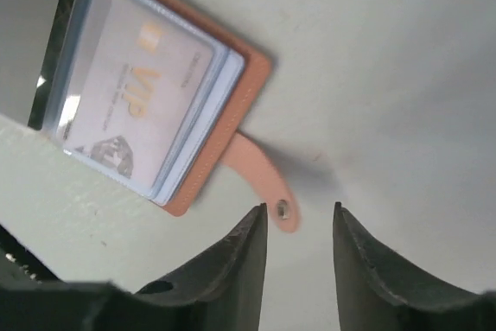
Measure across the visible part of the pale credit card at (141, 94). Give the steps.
Real size ≈ 5.0 cm
Edge pixels: (84, 68), (185, 115)
Size in pixels = sqrt((185 - 84)^2 + (115 - 68)^2) = 111 px
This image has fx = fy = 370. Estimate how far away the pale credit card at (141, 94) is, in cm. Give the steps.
Depth = focal length * real size / size in pixels = 370 * 5.0 / 111 = 16.7 cm
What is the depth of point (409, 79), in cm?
16.8
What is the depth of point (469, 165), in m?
0.186
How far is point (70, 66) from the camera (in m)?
0.169
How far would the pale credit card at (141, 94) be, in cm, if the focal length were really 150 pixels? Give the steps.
Depth = focal length * real size / size in pixels = 150 * 5.0 / 111 = 6.8 cm
